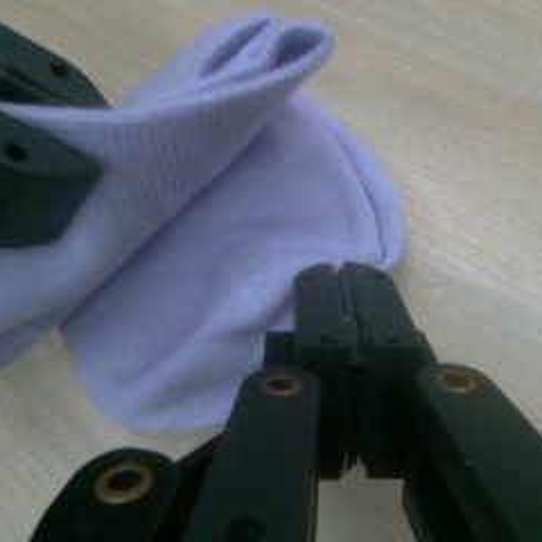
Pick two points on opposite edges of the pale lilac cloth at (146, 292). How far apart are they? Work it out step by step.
True span ≈ 6.6 cm
Edges: (78, 109), (196, 426)
Apparent span = sqrt((196 - 78)^2 + (426 - 109)^2) = 338 px
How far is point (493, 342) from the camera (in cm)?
11.0
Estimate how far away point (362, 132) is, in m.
0.130
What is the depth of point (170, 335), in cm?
10.9
